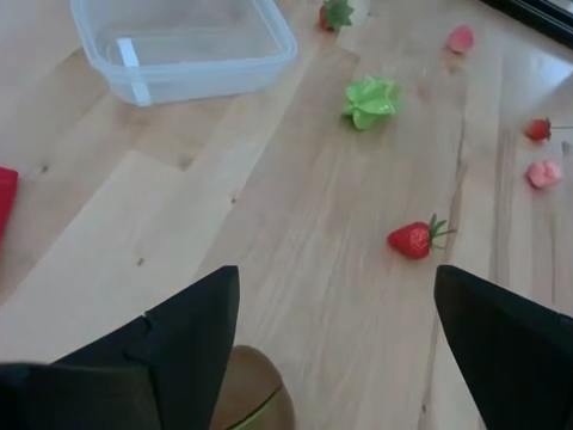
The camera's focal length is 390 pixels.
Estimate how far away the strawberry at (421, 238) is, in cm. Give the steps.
True size ≈ 2.7 cm
Opposite edges: (415, 223), (428, 253)
Apparent size = √((428 - 415)² + (253 - 223)²) = 33 px
Depth = focal length × true size / apparent size = 390 × 2.7 / 33 = 31.9 cm
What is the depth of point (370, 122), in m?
0.386
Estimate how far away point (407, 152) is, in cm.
40.0
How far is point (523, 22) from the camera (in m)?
0.629
